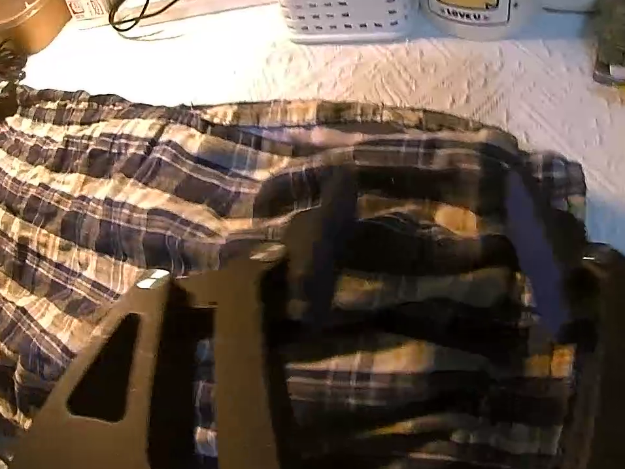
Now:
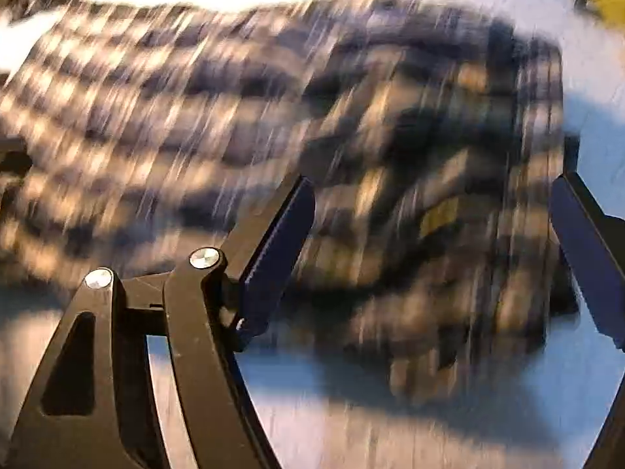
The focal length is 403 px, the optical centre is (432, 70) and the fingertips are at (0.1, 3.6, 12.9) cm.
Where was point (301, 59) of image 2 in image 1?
[217, 210]
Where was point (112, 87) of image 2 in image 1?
[34, 222]
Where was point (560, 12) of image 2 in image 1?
[576, 90]
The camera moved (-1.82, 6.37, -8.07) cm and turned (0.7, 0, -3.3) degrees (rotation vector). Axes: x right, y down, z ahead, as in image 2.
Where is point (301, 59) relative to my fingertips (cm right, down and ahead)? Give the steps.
Match in image 1: (217, 210)
Lens distortion: too large to triangulate
Estimated depth ≈ 22.4 cm
Right of the camera ≈ -7.6 cm
Down from the camera ≈ -0.7 cm
Offset = (right, down, depth) - fingertips = (-7.6, -0.7, 22.4) - (0.1, 3.6, 12.9) = (-7.7, -4.3, 9.5) cm
If I closed now, would that point be between the fingertips? no
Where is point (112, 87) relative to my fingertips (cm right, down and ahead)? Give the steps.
Match in image 1: (34, 222)
Lens distortion: too large to triangulate
Estimated depth ≈ 22.0 cm
Right of the camera ≈ -22.8 cm
Down from the camera ≈ 1.2 cm
Offset = (right, down, depth) - fingertips = (-22.8, 1.2, 22.0) - (0.1, 3.6, 12.9) = (-22.9, -2.4, 9.1) cm
If I closed now, would that point be between the fingertips? no
